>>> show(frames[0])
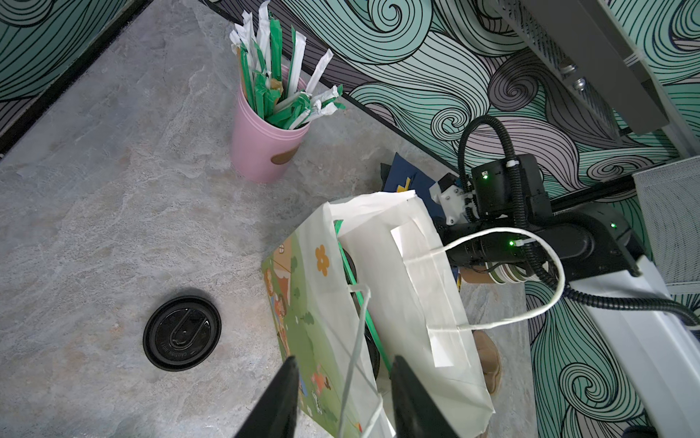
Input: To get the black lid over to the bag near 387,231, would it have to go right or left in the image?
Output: right
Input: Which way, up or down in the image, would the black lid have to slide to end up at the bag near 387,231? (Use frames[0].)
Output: up
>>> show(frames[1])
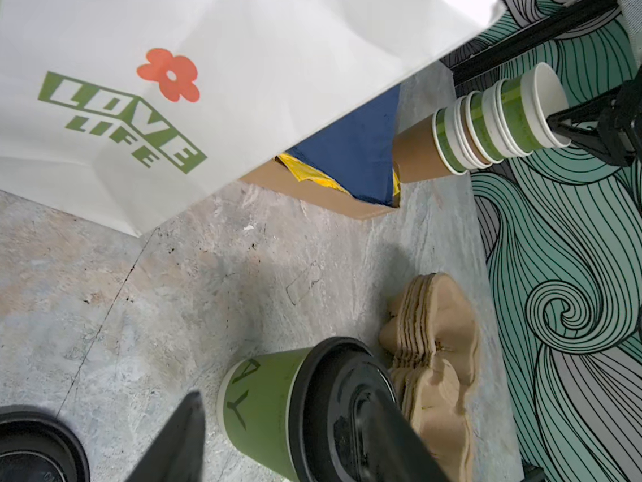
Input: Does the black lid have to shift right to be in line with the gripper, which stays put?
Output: Yes
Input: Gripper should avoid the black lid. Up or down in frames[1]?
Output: up
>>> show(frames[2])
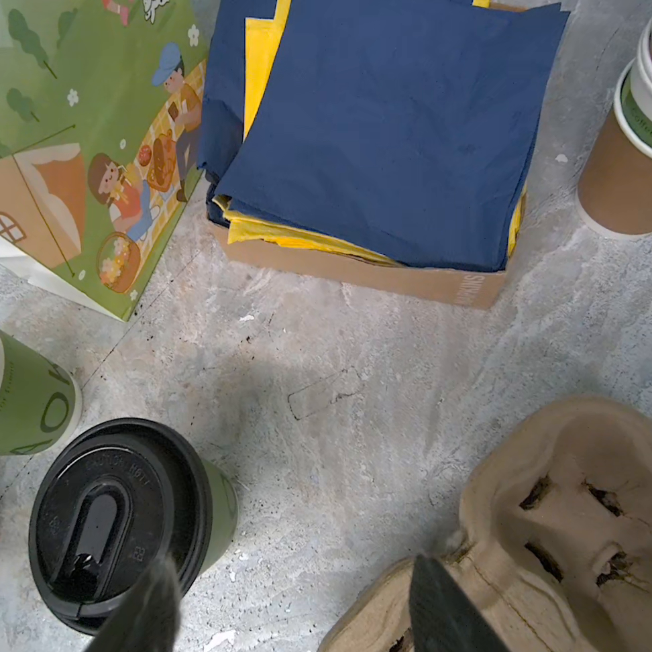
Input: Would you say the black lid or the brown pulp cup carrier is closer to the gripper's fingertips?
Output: black lid
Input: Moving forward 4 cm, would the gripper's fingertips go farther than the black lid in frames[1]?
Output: No
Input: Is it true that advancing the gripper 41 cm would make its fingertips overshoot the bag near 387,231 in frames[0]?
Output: Yes
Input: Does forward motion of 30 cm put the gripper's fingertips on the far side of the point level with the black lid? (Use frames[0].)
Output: Yes
